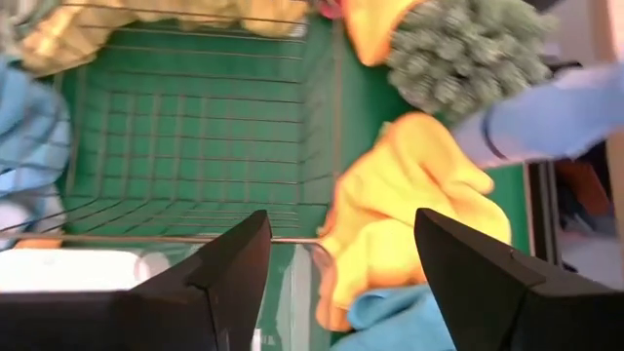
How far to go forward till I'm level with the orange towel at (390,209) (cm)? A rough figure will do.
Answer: 22cm or so.
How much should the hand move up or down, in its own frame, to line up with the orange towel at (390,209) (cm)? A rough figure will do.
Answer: It's 10cm down.
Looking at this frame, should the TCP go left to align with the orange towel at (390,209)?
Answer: nope
